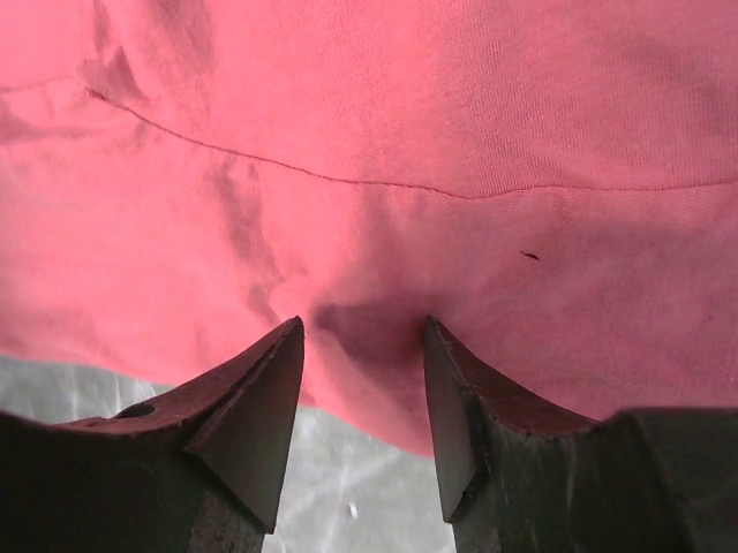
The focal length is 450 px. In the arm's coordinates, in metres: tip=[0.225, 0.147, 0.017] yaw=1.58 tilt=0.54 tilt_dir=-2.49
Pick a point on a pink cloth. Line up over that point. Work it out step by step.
Pink cloth: pixel (224, 169)
Going straight down, the gripper lands at: (368, 321)
Gap right in the image ≈ -0.053 m
Gap up in the image ≈ 0.047 m
Image right, in the arm's axes = (cos(yaw), sin(yaw)) = (cos(1.58), sin(1.58)) = (-0.009, 1.000)
Image up, in the arm's axes = (-sin(yaw), cos(yaw)) = (-1.000, -0.009)
Move = gap right × image right + gap up × image up = -0.053 × (-0.009, 1.000) + 0.047 × (-1.000, -0.009) = (-0.047, -0.053) m
Target = tip + move = (0.225, 0.147) + (-0.047, -0.053) = (0.178, 0.094) m
Length of the move = √((-0.047)² + (-0.053)²) = 0.071 m
Lined up before the move (within 0.02 m)? 0.071 ≥ 0.02, so no
